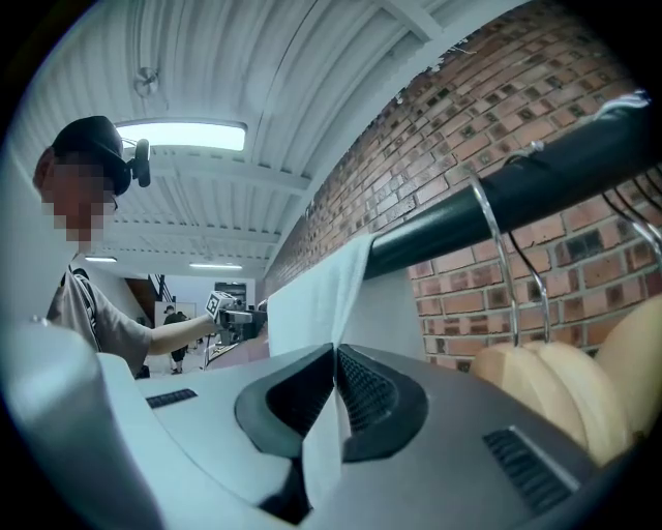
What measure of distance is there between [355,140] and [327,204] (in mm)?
469

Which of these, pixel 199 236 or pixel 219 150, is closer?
pixel 219 150

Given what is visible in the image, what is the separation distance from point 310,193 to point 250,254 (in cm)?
294.2

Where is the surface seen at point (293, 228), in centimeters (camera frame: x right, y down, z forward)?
(-49.4, -49.3, 183.0)

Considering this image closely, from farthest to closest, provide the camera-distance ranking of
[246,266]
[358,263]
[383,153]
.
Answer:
1. [246,266]
2. [383,153]
3. [358,263]

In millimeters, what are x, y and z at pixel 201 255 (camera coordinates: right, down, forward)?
(-3337, -342, 3224)

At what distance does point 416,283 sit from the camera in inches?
19.04

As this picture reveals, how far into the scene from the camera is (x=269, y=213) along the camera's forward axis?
220.8cm

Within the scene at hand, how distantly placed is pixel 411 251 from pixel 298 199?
210.6cm

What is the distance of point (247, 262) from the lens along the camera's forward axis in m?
3.77

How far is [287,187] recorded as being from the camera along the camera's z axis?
1517mm

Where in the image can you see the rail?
[516, 186]

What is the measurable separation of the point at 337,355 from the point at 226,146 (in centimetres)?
126.6

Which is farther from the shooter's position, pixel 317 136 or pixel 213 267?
pixel 213 267

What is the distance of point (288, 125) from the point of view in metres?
1.00

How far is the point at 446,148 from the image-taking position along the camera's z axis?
37.1 centimetres

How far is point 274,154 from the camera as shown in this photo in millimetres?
1276

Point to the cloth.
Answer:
(310,301)

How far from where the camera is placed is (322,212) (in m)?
1.15
